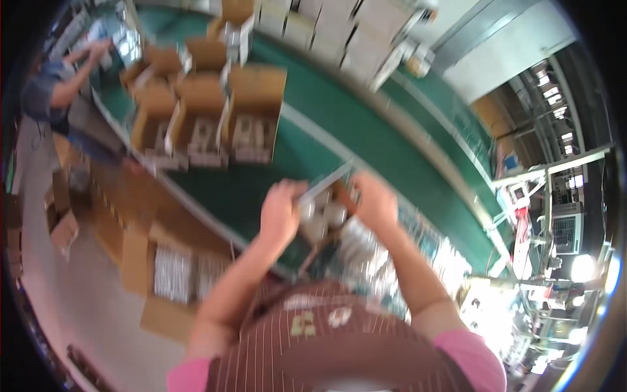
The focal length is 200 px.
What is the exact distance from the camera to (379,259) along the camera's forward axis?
1.595 feet

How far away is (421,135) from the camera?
64.5 cm

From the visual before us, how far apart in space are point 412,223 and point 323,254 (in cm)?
33.6

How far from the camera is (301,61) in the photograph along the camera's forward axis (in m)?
0.613

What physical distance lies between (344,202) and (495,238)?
940 mm

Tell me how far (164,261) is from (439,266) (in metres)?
1.291

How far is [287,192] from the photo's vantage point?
1.226ft

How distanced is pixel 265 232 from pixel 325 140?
1.313 ft

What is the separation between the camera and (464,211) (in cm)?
73.2

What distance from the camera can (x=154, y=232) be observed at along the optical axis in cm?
81.6

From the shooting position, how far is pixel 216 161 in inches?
18.83

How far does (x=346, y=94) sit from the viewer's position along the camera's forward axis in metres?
0.635

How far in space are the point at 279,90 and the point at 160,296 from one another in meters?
1.110

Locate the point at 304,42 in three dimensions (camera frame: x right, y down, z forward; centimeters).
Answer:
(-2.5, -57.3, 57.2)

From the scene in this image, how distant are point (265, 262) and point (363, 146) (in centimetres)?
52.8

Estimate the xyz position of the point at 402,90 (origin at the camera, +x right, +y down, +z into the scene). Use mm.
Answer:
(411, -497, 752)

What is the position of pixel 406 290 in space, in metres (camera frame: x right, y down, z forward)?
(0.185, 0.175, 0.331)

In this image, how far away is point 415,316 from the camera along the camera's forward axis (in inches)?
12.24
